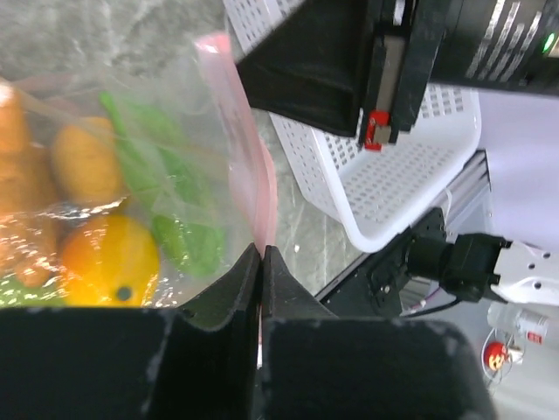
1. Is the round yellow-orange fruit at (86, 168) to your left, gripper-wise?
yes
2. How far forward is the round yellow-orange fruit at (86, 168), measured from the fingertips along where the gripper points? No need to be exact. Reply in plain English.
99 mm ahead.
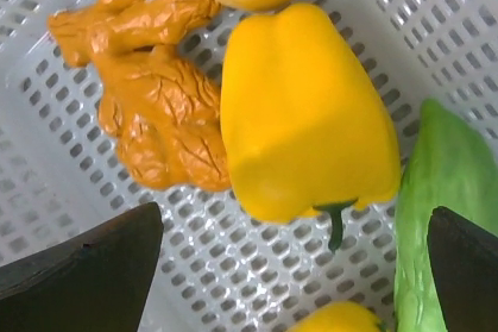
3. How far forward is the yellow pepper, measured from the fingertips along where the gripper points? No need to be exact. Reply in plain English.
41 mm ahead.
